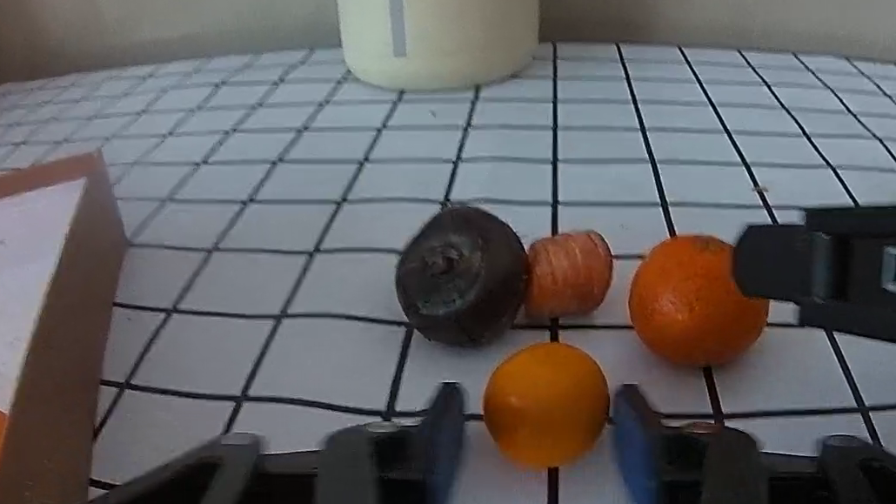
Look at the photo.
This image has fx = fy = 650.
Prompt: Cropping in from just one edge, from which edge, bottom or top, would the small smooth orange at (547, 397) survive longer than the dark round fruit at (460, 275)?
Response: top

Prompt: For someone standing in front of the camera and facing it, is the brown box at (44, 460) to their left or right?
Response: right

